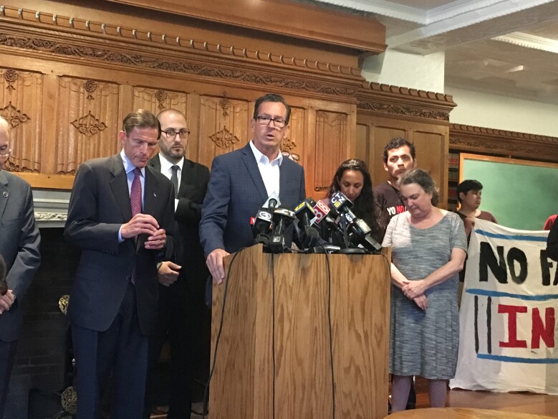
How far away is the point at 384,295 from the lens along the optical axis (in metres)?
2.38

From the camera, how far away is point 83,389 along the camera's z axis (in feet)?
9.38

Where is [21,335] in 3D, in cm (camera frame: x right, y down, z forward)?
(-169, 82, 430)

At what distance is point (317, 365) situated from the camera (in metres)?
2.22

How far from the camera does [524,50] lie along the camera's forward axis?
643cm

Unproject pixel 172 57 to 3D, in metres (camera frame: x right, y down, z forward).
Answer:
(-0.74, -1.06, 4.60)

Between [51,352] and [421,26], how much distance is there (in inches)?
149

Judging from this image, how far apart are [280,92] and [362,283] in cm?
298

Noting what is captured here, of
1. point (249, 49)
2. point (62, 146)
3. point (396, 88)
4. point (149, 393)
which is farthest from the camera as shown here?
point (396, 88)

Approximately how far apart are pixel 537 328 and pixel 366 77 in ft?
8.21

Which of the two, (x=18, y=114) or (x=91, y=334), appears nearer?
(x=91, y=334)

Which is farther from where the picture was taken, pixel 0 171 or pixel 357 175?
pixel 357 175

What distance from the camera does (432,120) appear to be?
6143mm

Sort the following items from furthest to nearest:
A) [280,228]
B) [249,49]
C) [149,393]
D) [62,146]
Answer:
[249,49]
[62,146]
[149,393]
[280,228]

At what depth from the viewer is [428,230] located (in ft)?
11.1

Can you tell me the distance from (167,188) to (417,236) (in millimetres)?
1279

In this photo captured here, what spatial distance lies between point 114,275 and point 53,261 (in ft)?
5.62

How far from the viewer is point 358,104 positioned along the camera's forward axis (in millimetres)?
5758

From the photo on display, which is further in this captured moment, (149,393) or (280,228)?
(149,393)

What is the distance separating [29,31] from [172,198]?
1.72m

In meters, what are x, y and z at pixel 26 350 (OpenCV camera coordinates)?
(-1.67, 0.93, 4.35)

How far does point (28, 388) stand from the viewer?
14.2 ft

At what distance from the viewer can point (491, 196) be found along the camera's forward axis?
26.1ft
